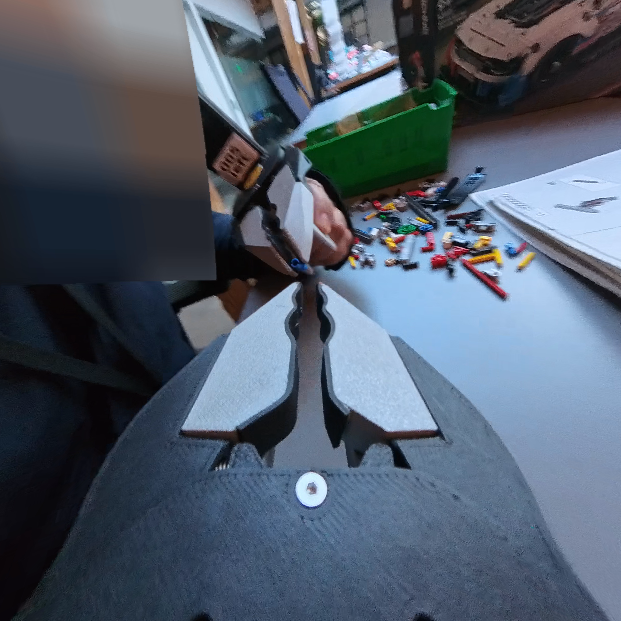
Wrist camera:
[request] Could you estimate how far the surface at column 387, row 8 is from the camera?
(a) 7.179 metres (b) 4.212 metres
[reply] (b) 4.212 metres
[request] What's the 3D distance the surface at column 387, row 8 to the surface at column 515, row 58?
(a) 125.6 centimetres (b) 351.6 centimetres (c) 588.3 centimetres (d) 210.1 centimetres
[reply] (c) 588.3 centimetres
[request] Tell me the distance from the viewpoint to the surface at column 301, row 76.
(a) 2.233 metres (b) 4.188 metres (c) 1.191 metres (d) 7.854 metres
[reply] (b) 4.188 metres
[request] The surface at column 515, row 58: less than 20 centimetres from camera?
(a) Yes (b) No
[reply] (b) No
